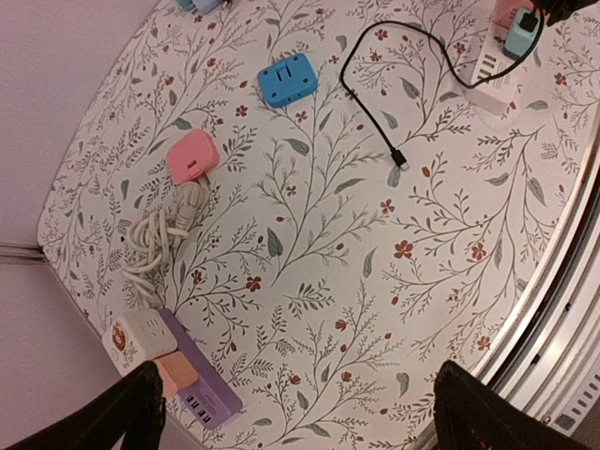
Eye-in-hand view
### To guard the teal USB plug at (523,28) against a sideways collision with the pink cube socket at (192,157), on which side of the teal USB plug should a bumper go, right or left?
Left

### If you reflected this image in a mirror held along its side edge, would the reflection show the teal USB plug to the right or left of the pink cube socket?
Left

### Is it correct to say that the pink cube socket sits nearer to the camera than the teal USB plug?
No

